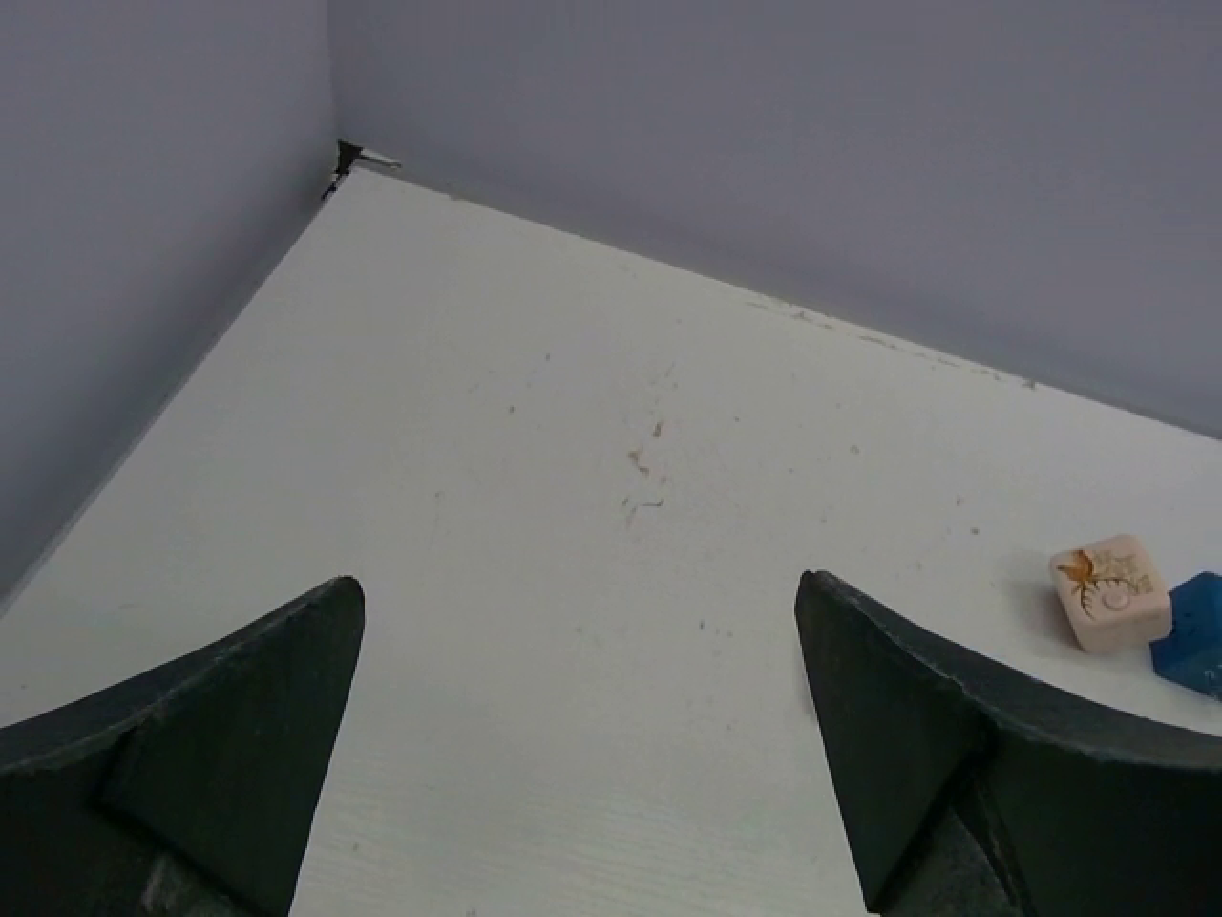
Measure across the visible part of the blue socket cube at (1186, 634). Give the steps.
Real size ≈ 7.3 cm
Opposite edges: (1186, 581), (1186, 686)
Size in the image = 686 - 581 = 105 px
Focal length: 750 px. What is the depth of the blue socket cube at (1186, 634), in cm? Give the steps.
Depth = focal length * real size / size in the image = 750 * 7.3 / 105 = 52.1 cm
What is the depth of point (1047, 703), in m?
0.083
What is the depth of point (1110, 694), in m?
0.502
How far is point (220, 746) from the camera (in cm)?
9.4
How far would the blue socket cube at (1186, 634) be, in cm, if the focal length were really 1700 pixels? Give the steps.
Depth = focal length * real size / size in the image = 1700 * 7.3 / 105 = 118.2 cm
